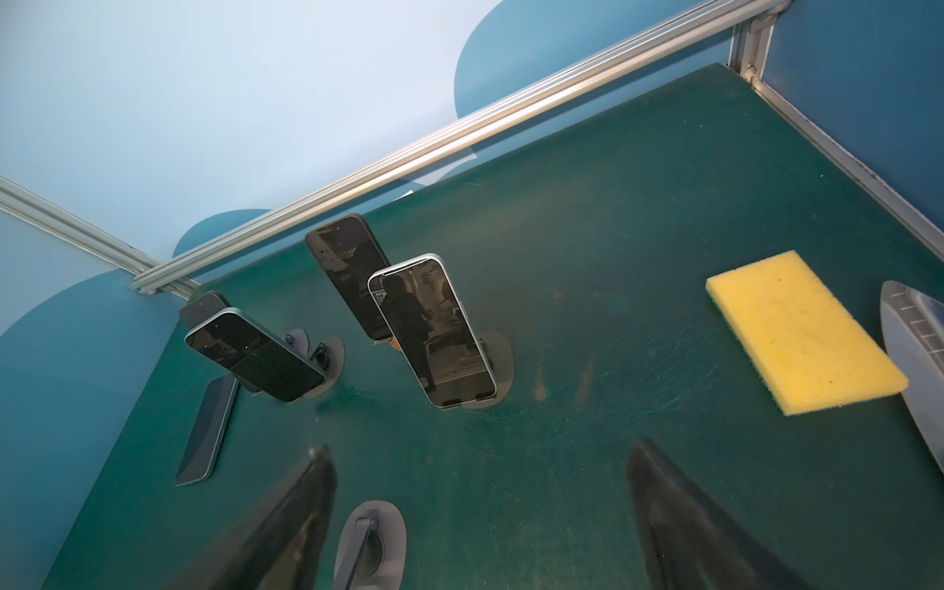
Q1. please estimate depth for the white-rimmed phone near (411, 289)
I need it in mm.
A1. Estimated at 280 mm.

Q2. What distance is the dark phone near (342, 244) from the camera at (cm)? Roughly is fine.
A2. It's about 35 cm away.

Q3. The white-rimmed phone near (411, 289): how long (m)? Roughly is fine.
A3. 0.15 m, roughly.

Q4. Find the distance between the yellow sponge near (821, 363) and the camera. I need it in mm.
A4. I'd estimate 245 mm.

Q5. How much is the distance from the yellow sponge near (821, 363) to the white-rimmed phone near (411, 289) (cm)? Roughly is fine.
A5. That's roughly 32 cm.

